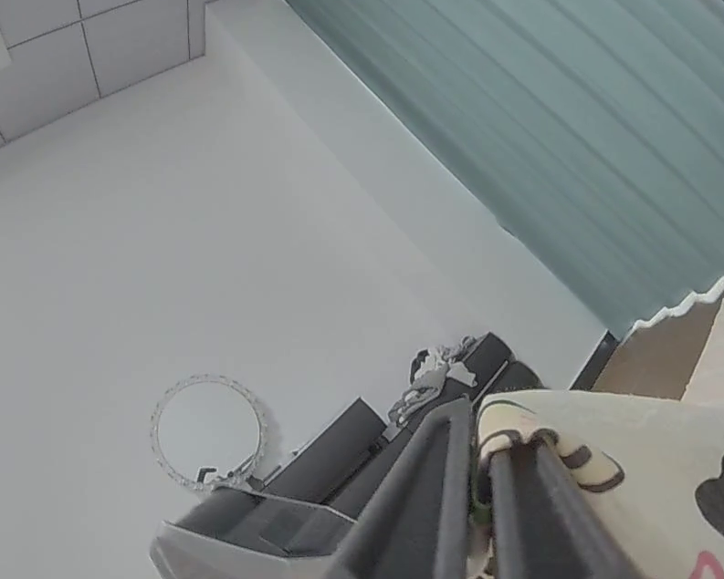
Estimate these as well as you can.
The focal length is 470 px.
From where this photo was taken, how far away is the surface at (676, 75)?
47.7 inches
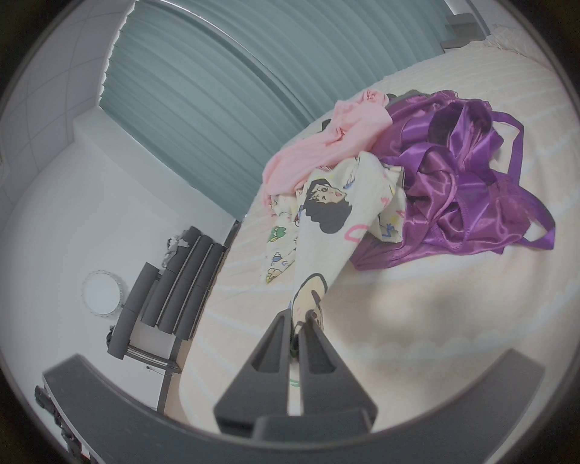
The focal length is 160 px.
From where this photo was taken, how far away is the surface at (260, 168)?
62.6 inches
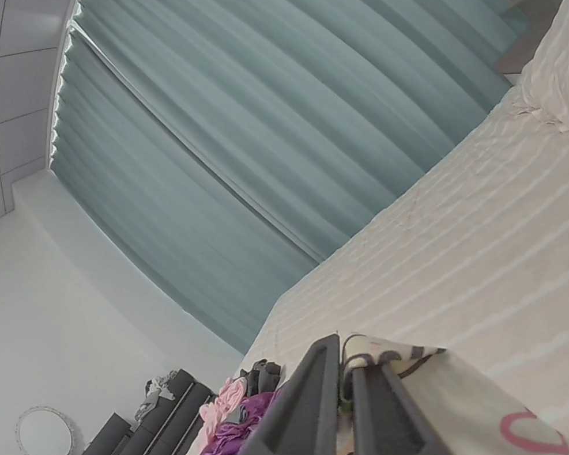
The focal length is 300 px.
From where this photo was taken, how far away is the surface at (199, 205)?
80.5 inches
